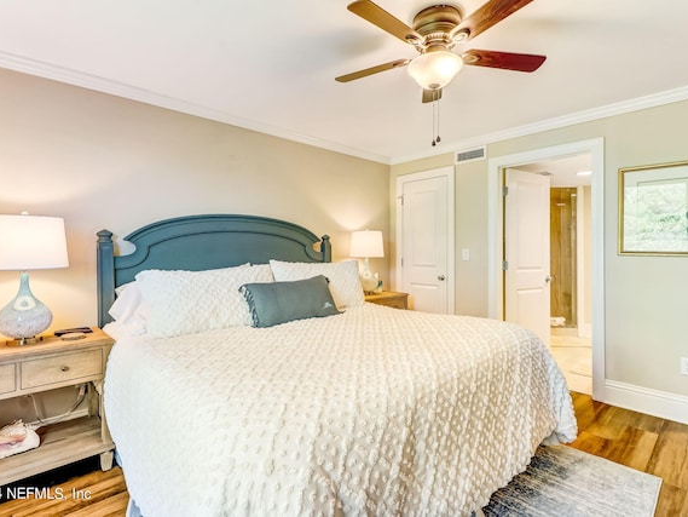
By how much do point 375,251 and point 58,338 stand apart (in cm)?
261

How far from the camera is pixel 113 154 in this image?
2.44m

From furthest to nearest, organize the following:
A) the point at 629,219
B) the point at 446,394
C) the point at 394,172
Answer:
the point at 394,172 > the point at 629,219 > the point at 446,394

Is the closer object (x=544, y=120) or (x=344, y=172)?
(x=544, y=120)

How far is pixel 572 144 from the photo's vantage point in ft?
9.91

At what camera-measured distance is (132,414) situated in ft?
5.00

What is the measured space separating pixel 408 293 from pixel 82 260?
9.83 ft

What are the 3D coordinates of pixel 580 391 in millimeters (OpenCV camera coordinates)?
(2069, 1160, 3145)

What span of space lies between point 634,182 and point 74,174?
12.9ft

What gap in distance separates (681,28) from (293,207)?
2.81m

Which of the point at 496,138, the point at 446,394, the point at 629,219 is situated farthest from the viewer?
the point at 496,138

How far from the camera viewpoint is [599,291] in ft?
9.61

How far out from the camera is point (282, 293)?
7.65 ft

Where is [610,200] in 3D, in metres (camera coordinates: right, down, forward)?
(2.11, -0.46, 2.85)

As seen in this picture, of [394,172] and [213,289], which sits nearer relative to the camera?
[213,289]

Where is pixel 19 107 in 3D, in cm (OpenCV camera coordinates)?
(-190, -89, 212)

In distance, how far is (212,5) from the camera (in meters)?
1.65

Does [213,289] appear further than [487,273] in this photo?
No

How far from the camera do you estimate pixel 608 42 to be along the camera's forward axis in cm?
194

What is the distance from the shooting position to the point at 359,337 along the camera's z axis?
6.24 feet

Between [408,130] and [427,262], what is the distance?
1.47 metres

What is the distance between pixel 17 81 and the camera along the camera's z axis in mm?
2115

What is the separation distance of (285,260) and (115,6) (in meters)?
2.09
